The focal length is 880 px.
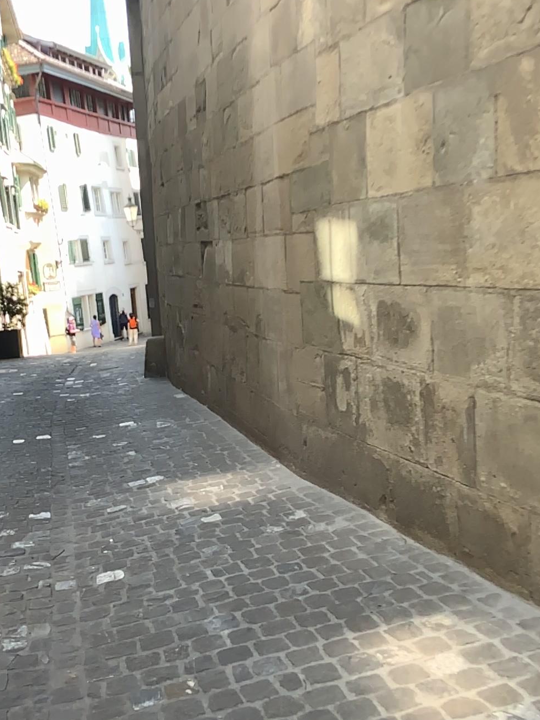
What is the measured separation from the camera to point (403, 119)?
333 cm

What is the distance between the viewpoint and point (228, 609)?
122 inches

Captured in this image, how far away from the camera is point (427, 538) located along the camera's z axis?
3.46 meters

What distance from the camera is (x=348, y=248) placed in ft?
12.7

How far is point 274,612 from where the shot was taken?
119 inches

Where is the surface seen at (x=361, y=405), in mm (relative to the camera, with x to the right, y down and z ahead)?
(402, 201, 3914)

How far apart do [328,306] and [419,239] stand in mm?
882

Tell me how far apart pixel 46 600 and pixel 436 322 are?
181cm

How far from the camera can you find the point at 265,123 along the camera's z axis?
473 cm

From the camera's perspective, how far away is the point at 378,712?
7.68 feet

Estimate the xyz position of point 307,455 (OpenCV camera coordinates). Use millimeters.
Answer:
(191, 488, 4537)

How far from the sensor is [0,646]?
2.98 m

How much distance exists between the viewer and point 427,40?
3.13 m

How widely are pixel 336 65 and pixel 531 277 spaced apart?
158cm

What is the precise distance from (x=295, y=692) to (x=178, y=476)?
2.53m

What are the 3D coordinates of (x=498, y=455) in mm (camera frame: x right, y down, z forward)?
(762, 319, 2989)
